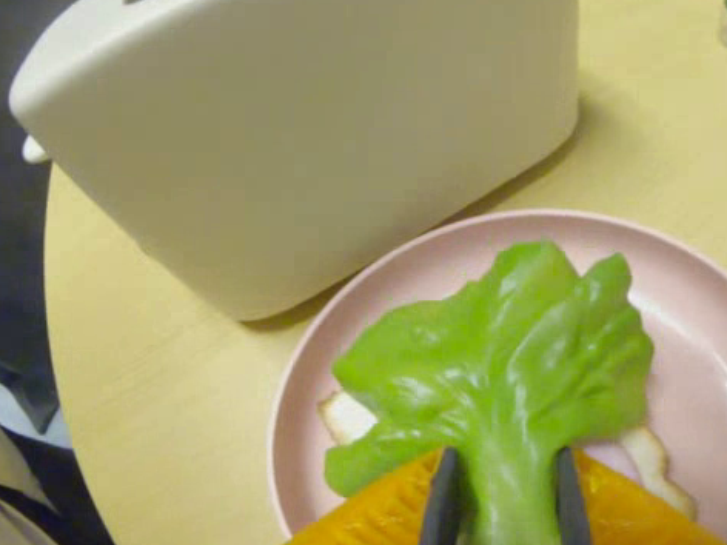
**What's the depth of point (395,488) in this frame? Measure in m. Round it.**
0.12 meters.

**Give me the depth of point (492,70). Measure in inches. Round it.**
7 inches.

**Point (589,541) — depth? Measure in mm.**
80 millimeters.

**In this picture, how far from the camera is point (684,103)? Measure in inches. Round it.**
10 inches.

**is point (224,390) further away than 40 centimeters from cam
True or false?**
False.

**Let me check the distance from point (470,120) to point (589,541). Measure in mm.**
174 millimeters.

